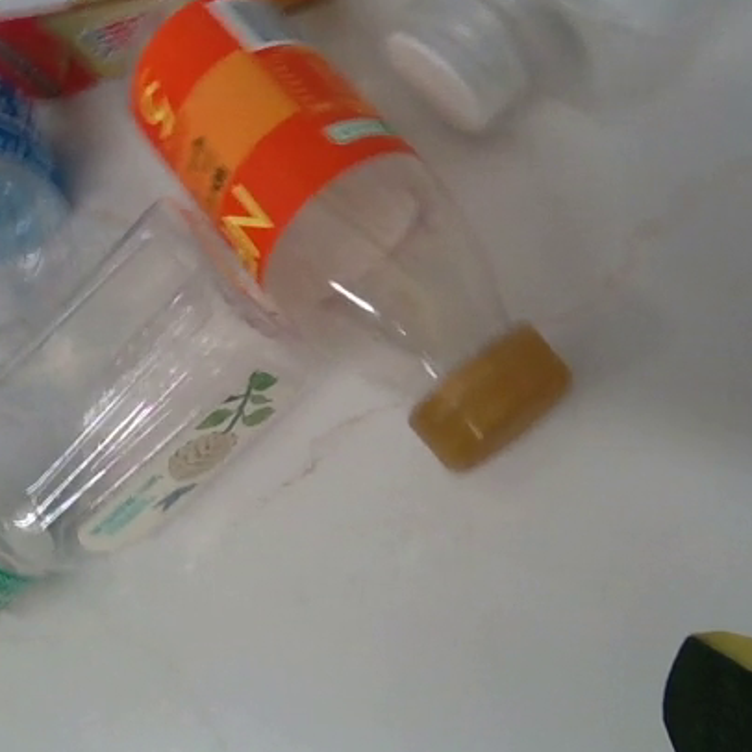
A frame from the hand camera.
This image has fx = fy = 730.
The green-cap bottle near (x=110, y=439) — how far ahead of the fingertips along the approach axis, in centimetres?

10.5 centimetres forward.

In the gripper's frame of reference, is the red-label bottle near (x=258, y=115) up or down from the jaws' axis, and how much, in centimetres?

Go 5.4 centimetres up.

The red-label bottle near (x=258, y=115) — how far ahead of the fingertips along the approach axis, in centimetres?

13.5 centimetres forward.

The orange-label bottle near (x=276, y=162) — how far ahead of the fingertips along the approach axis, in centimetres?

12.5 centimetres forward.

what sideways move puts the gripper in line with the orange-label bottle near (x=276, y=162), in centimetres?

Looks like 1.1 centimetres left.

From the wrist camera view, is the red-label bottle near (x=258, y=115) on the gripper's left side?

Yep.

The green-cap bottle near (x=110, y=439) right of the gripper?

Nope.

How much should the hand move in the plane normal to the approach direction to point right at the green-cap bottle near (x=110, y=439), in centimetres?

Move 5.7 centimetres left and 2.7 centimetres down.

